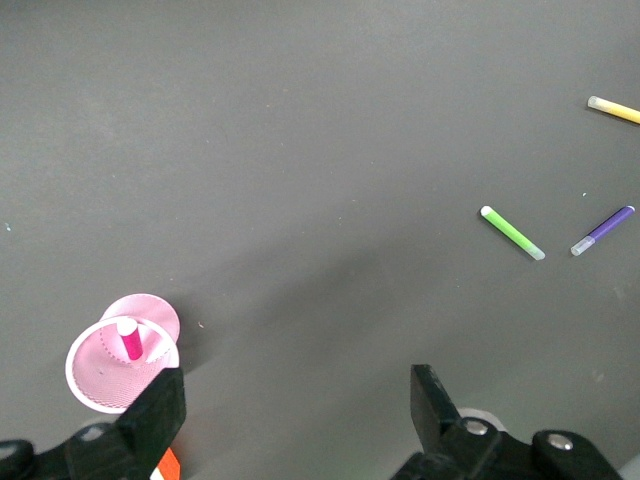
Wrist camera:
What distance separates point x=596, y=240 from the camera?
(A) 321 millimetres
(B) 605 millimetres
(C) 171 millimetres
B
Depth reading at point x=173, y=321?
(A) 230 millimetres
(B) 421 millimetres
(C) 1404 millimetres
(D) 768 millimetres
B
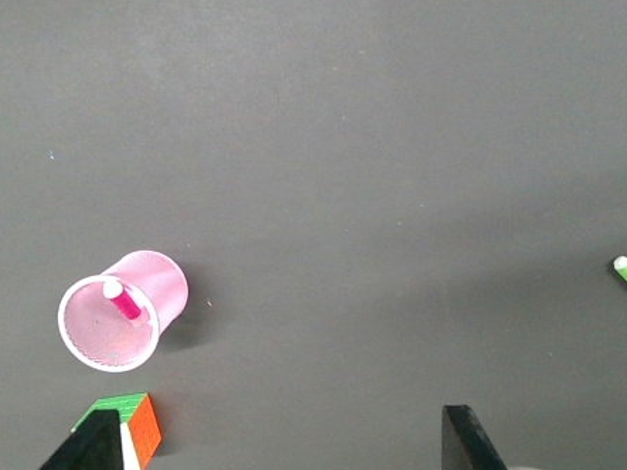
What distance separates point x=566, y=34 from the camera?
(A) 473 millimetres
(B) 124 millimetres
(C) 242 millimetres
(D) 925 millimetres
A
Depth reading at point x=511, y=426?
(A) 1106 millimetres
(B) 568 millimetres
B
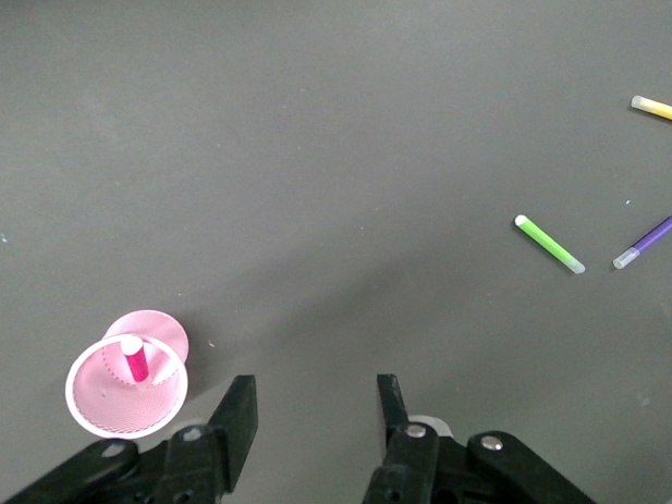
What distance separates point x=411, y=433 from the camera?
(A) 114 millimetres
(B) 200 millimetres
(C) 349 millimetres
A
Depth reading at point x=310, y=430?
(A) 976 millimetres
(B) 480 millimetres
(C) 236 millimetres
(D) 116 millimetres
B
